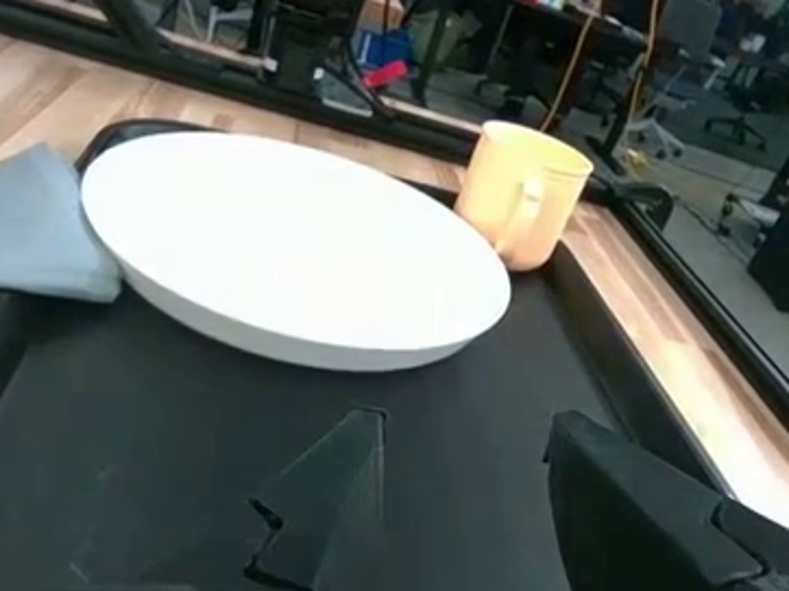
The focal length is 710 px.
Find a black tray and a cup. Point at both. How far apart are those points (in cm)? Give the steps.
Black tray: pixel (86, 430), depth ≈ 28.1 cm
Cup: pixel (528, 171), depth ≈ 50.6 cm
Difference across the image ≈ 26.1 cm
Depth difference = 50.6 - 28.1 = 22.5 cm
Total distance = sqrt(difference across the image^2 + depth difference^2) = sqrt(26.1^2 + 22.5^2) = 34.5 cm
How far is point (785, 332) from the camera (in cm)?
306.2
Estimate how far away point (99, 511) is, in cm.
25.3
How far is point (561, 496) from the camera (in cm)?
10.0
